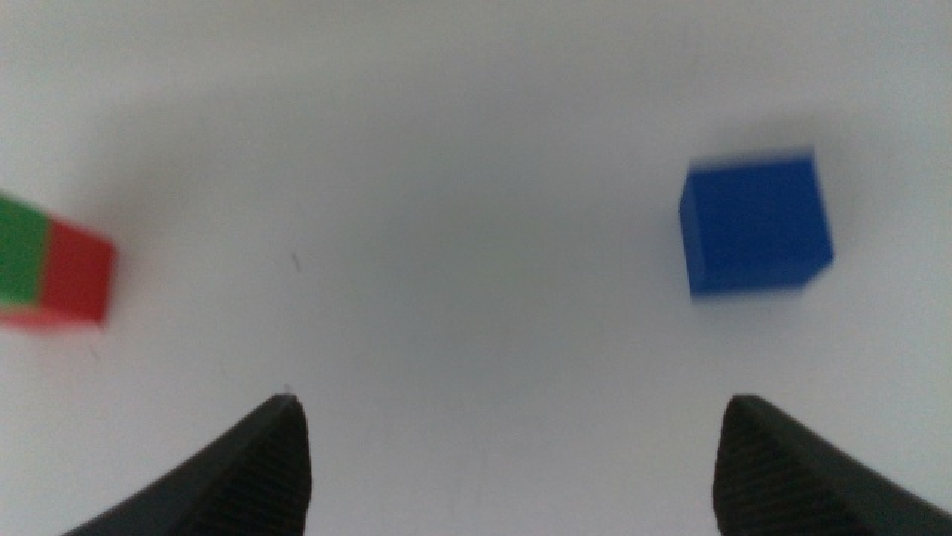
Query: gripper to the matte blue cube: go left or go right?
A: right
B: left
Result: A
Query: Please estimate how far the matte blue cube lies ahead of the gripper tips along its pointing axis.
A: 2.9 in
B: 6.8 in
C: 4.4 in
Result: B
